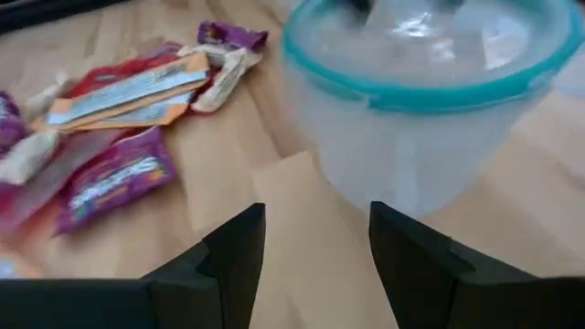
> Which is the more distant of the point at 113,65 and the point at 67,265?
point at 113,65
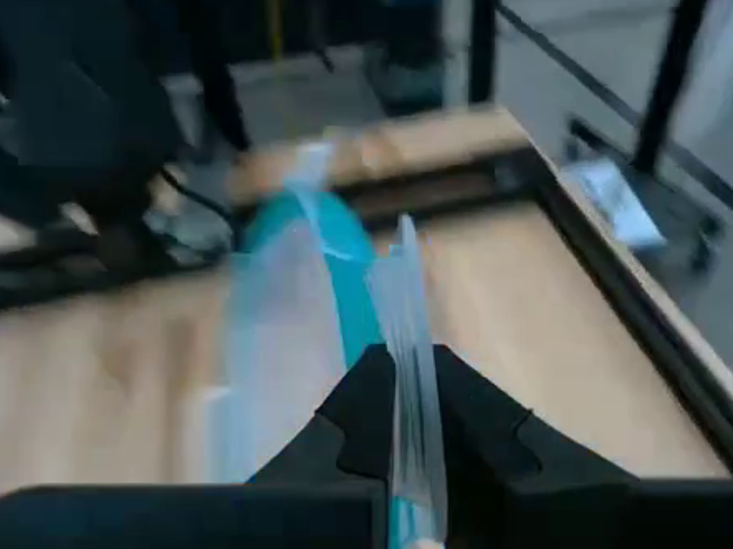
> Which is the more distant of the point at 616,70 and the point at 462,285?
point at 616,70
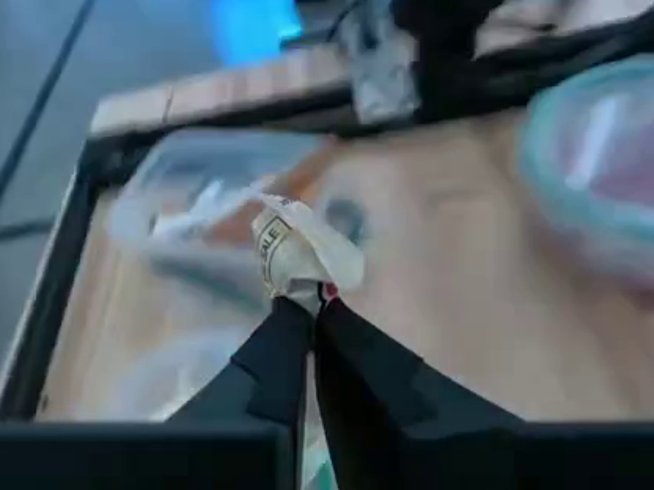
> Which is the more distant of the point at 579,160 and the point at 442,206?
point at 442,206
